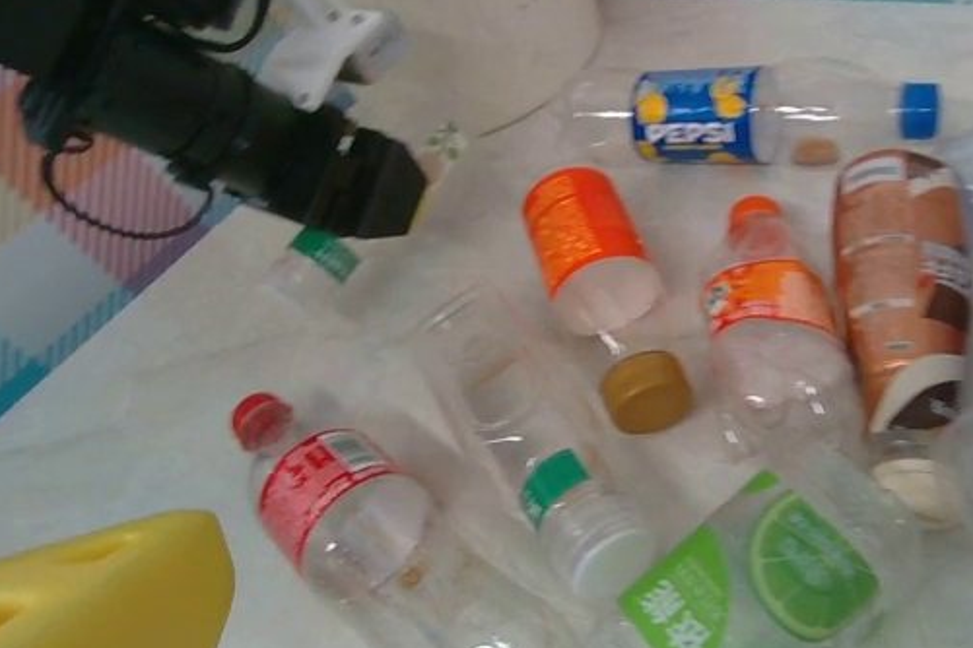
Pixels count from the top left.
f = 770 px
Q1. Does the loose gold cap at column 647, row 390 lie within pixel columns 0 to width / 2?
A1. No

Q2. If a hand at the photo's centre retreats from the loose gold cap at column 647, row 390, does it go right or left?
A2. Left

Q3. Imagine arms parked at each side of the frame. Which arm, left or right, would need to stretch less to reach the green-labelled bottle at column 777, row 577?
A3. Right

